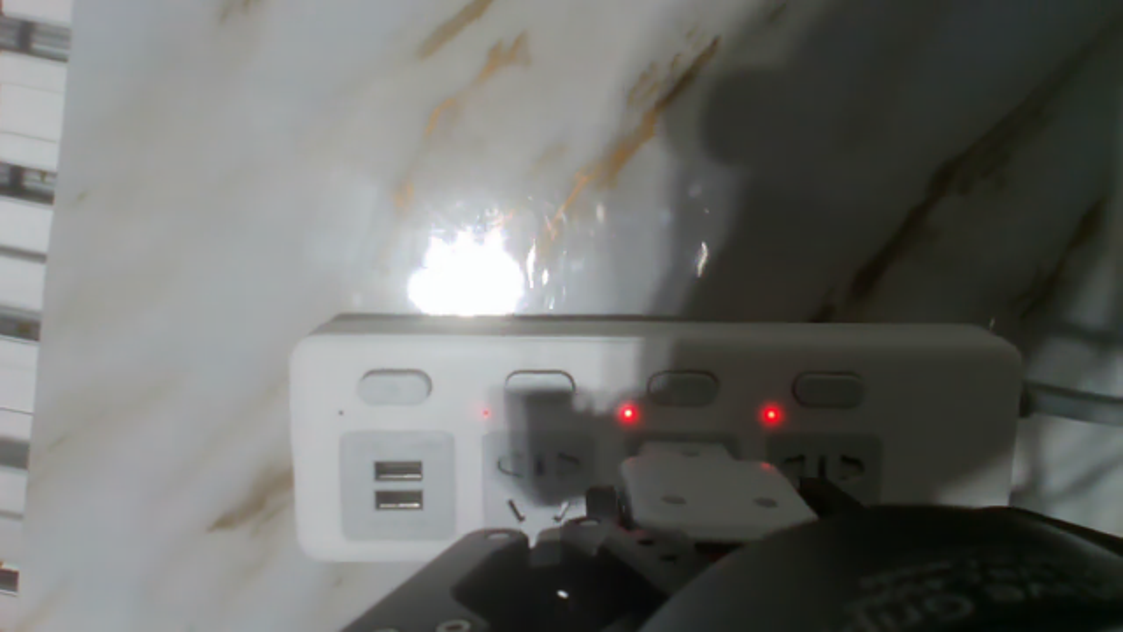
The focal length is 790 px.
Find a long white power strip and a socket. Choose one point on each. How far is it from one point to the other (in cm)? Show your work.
Long white power strip: pixel (469, 418), depth ≈ 21.8 cm
Socket: pixel (809, 455), depth ≈ 21.1 cm
Difference in the image plane ≈ 9.2 cm
Depth difference = 21.8 − 21.1 = 0.7 cm
Distance = √(difference in the image plane² + depth difference²) = √(9.2² + 0.7²) = 9.2 cm
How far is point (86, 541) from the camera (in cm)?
26.7
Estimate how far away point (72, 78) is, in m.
0.25
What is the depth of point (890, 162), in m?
0.25
